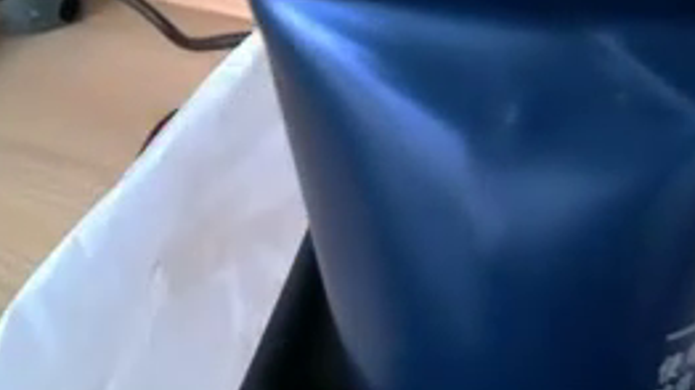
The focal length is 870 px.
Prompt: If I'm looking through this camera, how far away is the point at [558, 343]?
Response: Close to 5.3 centimeters.

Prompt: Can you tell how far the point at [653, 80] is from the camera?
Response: Estimated at 4.7 centimeters.

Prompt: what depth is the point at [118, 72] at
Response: 43.4 centimeters or so.

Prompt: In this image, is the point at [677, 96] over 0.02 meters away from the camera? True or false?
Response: True

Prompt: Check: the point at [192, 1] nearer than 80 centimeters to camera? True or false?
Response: True

